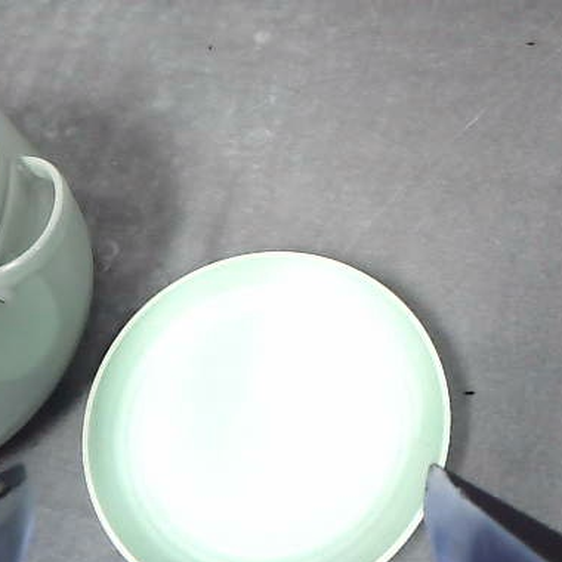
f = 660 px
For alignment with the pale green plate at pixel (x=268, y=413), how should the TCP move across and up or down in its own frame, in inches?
In the gripper's own frame, pointing the fingers straight at the pale green plate at pixel (x=268, y=413) calls for a shift of 0.9 inches to the right and 3.8 inches down.
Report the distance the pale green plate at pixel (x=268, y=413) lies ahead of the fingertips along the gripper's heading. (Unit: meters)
Looks like 0.227 meters.
